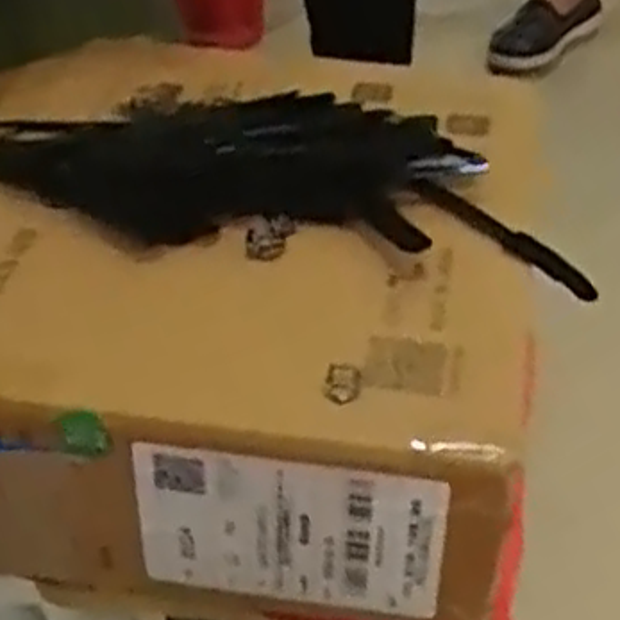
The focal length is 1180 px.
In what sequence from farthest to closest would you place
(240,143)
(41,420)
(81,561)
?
(240,143) → (81,561) → (41,420)

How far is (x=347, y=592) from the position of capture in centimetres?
60.6

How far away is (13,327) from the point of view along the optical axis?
59.2cm

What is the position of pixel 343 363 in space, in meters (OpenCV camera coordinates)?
(0.017, 0.026, 0.575)

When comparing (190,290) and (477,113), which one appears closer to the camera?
(190,290)

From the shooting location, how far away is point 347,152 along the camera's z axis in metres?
0.725

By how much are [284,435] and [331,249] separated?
0.131 meters

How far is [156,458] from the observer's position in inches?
22.05

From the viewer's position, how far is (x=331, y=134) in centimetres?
72.7

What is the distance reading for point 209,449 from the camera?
21.83 inches

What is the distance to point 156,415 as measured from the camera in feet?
1.832

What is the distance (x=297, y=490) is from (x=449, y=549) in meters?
0.081

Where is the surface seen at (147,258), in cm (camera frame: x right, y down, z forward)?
(-9.0, -2.9, 65.8)

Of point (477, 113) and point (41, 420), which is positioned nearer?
point (41, 420)

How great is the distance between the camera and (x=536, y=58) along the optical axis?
1.500m

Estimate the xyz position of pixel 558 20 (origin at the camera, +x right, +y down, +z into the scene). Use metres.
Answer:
(0.323, -0.376, 1.526)

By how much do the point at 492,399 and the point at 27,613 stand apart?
0.368m

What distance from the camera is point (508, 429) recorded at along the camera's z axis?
0.568 metres

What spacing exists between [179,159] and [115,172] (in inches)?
1.51

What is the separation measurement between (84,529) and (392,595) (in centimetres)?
16.1

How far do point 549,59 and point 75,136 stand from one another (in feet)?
3.014

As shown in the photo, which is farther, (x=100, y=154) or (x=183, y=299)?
(x=100, y=154)

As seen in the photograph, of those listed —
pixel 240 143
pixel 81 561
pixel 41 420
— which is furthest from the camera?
pixel 240 143
